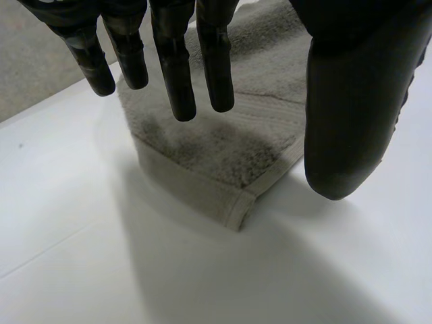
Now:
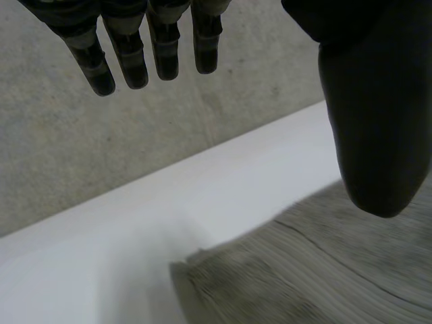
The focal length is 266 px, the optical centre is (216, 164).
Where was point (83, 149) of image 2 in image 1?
[54, 36]
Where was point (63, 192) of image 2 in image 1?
[46, 78]
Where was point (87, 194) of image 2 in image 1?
[68, 80]
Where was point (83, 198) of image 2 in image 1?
[65, 83]
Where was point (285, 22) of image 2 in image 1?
out of view
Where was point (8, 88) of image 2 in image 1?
out of view
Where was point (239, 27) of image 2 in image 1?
out of view
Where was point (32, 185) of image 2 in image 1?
[16, 72]
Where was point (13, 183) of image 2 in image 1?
out of view
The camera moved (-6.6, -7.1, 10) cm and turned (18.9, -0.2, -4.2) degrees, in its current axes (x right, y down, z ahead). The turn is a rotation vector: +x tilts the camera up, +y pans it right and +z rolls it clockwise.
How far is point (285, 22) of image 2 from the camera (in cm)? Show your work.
In image 1: out of view, so can't triangulate
Estimated depth ≈ 66.2 cm
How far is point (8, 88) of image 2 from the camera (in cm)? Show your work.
In image 1: out of view, so can't triangulate
Estimated depth ≈ 44.3 cm
